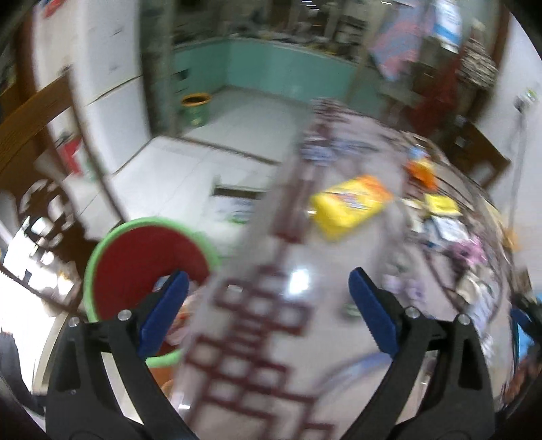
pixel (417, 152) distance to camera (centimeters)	37
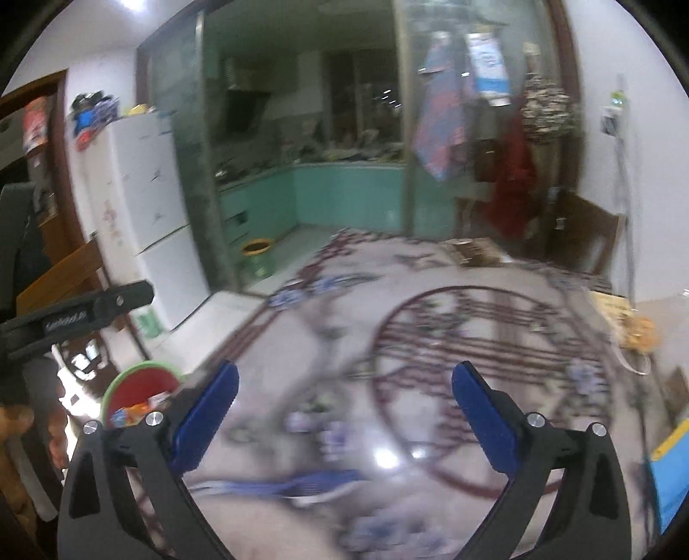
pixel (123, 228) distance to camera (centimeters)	114
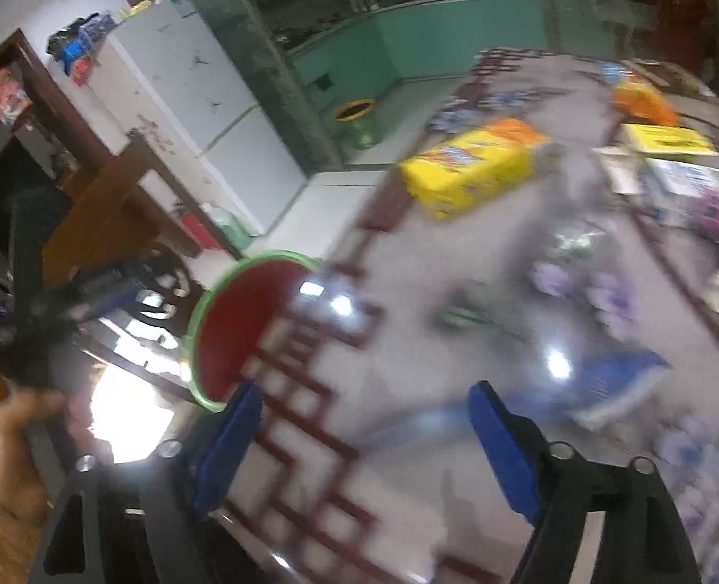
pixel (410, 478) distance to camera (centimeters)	16
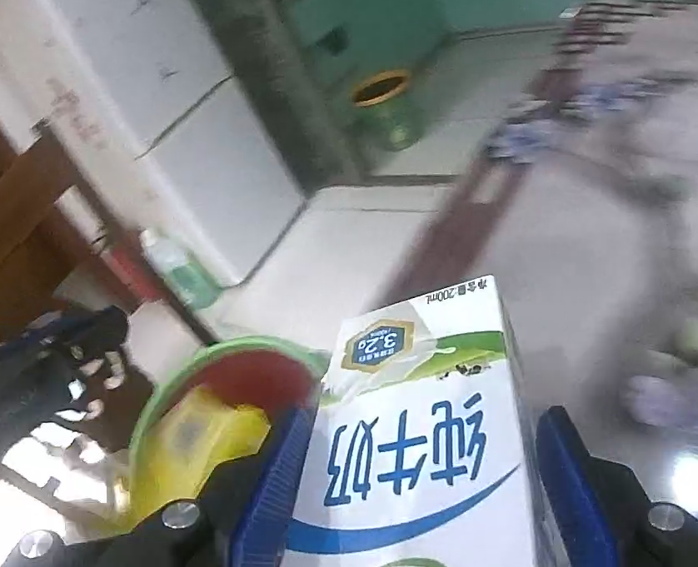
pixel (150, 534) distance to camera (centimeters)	7
